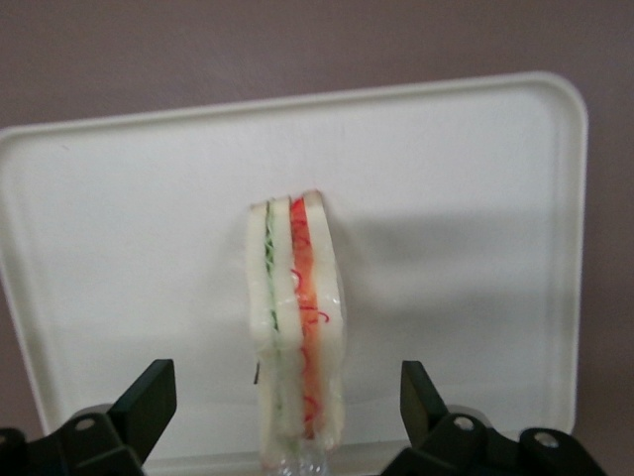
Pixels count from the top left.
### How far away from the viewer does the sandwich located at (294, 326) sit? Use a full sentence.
The camera's distance to the sandwich located at (294, 326) comes out to 19.3 centimetres.

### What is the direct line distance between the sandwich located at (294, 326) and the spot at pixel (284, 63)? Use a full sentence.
The real-world distance between the sandwich located at (294, 326) and the spot at pixel (284, 63) is approximately 15.8 centimetres.

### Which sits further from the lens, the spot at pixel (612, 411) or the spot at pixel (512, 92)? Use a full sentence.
For the spot at pixel (512, 92) versus the spot at pixel (612, 411), the deeper object is the spot at pixel (612, 411).

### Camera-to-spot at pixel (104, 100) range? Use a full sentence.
The image puts the spot at pixel (104, 100) at a depth of 24.0 centimetres.

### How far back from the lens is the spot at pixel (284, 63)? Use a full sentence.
The z-distance from the camera to the spot at pixel (284, 63) is 23.5 centimetres.

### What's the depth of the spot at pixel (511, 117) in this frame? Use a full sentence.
The z-distance from the camera to the spot at pixel (511, 117) is 24.0 centimetres.

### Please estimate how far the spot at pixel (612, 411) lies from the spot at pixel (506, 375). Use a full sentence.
Going straight from the spot at pixel (612, 411) to the spot at pixel (506, 375) covers 8.4 centimetres.

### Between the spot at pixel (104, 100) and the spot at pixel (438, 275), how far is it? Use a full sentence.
As the crow flies, the spot at pixel (438, 275) to the spot at pixel (104, 100) is 24.4 centimetres.

